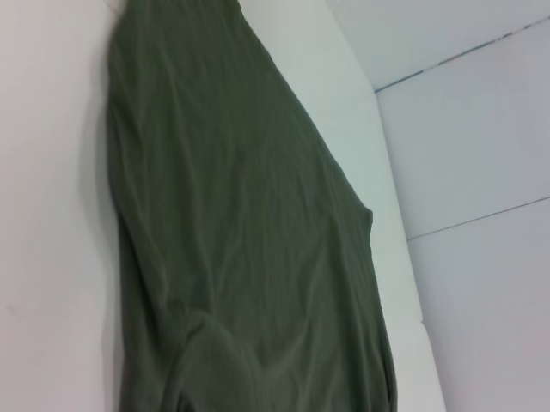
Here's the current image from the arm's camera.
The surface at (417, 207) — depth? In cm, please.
The surface at (417, 207) sits about 107.6 centimeters away.
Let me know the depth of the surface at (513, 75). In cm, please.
Close to 107.4 centimeters.
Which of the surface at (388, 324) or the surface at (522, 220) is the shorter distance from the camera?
The nearer one is the surface at (388, 324).
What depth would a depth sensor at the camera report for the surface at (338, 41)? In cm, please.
The surface at (338, 41) sits about 103.0 centimeters away.
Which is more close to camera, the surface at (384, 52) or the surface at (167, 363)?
The nearer one is the surface at (167, 363).
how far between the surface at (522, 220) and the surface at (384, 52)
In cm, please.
roughly 45.6 centimeters
